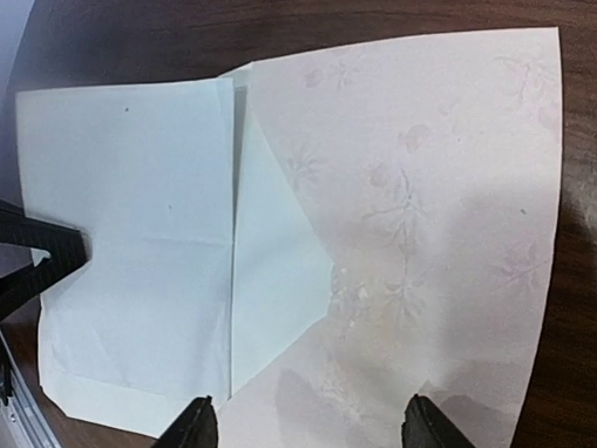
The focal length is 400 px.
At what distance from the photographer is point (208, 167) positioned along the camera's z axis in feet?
0.486

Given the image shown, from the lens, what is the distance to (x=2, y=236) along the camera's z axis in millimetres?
132

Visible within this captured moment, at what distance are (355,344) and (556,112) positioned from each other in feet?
0.286

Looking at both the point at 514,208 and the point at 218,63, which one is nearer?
the point at 514,208

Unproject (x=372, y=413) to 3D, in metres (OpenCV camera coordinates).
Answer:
(0.022, 0.058, 0.111)

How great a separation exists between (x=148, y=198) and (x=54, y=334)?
3.67 inches

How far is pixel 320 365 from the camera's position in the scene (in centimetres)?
12.3

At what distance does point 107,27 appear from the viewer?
0.246 m

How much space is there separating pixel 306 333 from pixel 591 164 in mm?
98

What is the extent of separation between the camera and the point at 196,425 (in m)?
0.080

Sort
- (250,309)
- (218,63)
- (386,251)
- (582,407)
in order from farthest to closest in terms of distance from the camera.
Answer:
(218,63)
(250,309)
(386,251)
(582,407)

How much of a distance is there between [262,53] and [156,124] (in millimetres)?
50

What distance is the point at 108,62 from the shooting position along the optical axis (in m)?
0.234

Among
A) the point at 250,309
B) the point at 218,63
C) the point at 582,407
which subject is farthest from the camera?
the point at 218,63

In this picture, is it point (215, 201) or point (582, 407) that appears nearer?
point (582, 407)

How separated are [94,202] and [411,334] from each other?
130 mm

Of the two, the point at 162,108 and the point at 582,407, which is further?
the point at 162,108

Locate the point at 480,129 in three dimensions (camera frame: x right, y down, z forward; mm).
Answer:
(49, -25, 97)

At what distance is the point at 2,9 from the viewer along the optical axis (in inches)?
18.12

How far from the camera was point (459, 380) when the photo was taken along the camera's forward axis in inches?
3.80

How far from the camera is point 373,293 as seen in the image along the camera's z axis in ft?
0.373

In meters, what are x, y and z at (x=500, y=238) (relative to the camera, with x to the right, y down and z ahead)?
(0.052, 0.004, 0.093)

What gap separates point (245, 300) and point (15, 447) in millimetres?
493
